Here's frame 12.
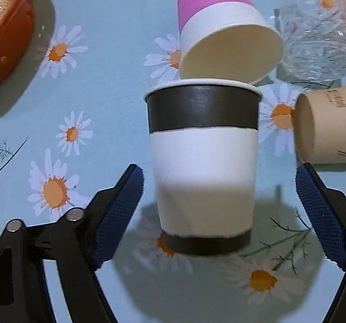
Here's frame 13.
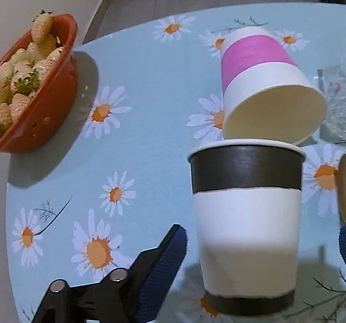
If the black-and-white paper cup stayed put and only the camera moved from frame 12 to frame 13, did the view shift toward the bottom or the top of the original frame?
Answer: the top
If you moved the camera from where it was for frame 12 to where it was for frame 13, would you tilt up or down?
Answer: up
